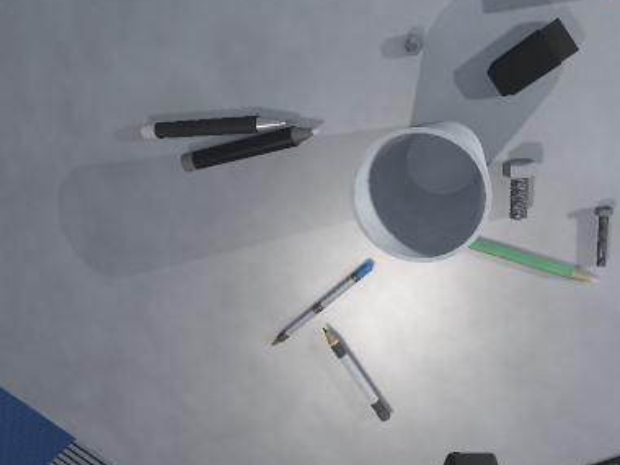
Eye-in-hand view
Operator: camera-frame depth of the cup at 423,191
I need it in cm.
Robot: It's roughly 40.0 cm from the lens.
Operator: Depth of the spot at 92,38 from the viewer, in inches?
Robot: Close to 18.4 in.
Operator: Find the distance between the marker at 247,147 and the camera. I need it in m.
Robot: It's 0.431 m away.
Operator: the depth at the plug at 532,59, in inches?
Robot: Looks like 13.5 in.
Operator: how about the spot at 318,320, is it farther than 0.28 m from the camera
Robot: yes
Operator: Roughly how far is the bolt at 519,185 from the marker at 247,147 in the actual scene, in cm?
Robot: ~20.6 cm
